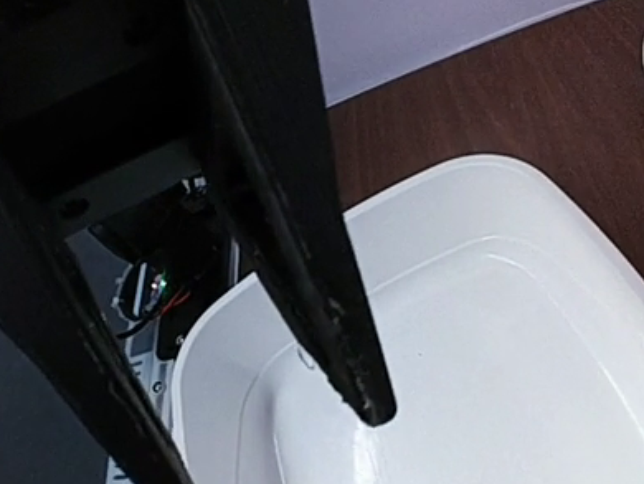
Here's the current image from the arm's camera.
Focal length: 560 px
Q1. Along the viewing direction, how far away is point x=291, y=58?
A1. Around 8.3 cm.

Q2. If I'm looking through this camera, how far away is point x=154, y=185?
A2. Maybe 12.9 cm.

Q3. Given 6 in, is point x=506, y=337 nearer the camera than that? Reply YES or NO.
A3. NO

